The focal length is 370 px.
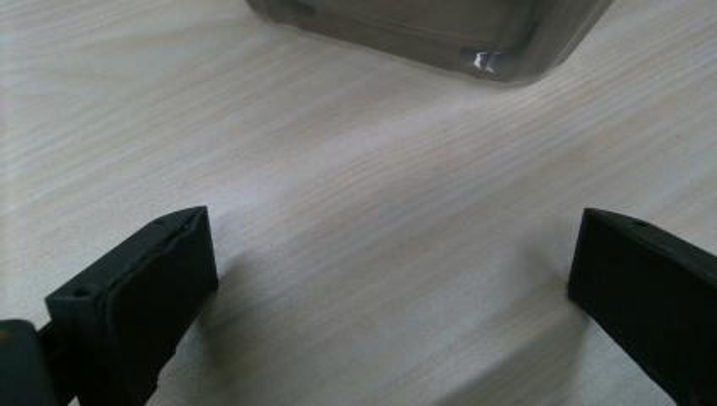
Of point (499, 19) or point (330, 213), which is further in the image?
point (499, 19)

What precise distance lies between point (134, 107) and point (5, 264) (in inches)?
2.42

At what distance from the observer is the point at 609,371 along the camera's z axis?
95 mm

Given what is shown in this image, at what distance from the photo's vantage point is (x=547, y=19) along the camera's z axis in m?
0.136

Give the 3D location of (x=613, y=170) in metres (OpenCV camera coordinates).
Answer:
(0.083, -0.011, 0.118)

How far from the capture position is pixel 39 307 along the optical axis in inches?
4.00

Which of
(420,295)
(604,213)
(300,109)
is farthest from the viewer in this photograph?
(300,109)

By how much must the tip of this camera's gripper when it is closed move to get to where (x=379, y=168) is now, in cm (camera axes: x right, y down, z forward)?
(-0.3, -1.9, 0.5)

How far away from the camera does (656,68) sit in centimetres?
13.6

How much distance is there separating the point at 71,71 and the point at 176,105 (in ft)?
0.150

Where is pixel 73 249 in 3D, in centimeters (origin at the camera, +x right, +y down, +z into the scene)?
(-8.5, 1.4, 10.8)

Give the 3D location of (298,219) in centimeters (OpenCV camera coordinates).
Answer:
(-1.8, 0.5, 11.2)

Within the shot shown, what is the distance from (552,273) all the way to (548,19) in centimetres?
9.5

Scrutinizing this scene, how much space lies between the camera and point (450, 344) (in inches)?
3.84

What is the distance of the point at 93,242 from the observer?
109 millimetres

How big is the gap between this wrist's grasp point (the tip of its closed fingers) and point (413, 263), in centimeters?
1.4

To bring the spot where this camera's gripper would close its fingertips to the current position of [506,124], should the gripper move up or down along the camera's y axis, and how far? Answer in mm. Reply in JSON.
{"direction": "up", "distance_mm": 35}

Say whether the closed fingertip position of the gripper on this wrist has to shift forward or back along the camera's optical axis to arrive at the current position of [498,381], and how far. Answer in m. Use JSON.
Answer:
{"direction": "back", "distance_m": 0.020}

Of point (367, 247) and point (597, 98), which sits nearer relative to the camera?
point (367, 247)

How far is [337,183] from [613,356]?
3.54 inches

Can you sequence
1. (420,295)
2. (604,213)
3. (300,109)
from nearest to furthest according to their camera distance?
1. (604,213)
2. (420,295)
3. (300,109)

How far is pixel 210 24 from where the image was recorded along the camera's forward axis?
14.5 centimetres

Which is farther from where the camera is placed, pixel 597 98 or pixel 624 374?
pixel 597 98

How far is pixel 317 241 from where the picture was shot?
10.9 centimetres

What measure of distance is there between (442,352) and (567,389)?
0.033 meters

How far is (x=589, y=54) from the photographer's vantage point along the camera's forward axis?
0.139 m

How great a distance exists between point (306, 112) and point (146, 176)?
0.056 metres
